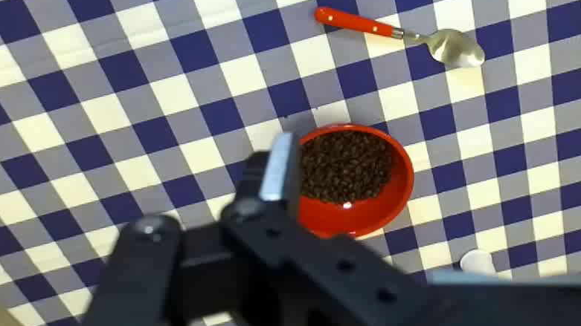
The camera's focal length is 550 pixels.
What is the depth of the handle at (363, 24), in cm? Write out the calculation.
Physical size ≈ 8.8 cm
Edge pixels: (314, 12), (393, 32)
Size in pixels = sqrt((393 - 314)^2 + (32 - 12)^2) = 81 px
Distance from the camera = focal length * physical size / size in pixels = 550 * 8.8 / 81 = 59.8 cm
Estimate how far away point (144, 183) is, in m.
0.67
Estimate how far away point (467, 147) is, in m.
0.68
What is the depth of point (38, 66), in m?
0.59
